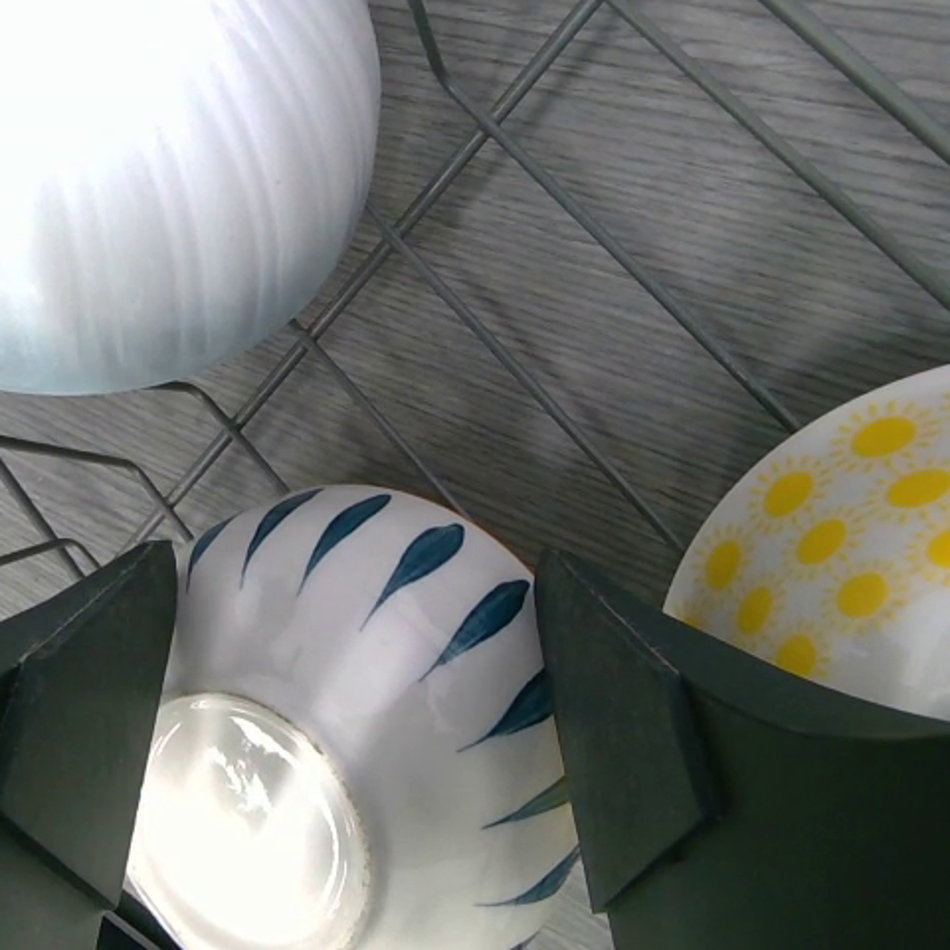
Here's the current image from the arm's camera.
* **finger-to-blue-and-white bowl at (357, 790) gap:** 4.1 centimeters
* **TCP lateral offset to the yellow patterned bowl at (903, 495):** Right: 7.4 centimeters
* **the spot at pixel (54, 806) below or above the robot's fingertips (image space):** Below
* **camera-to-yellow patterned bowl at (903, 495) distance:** 10.3 centimeters
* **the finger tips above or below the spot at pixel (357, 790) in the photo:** Above
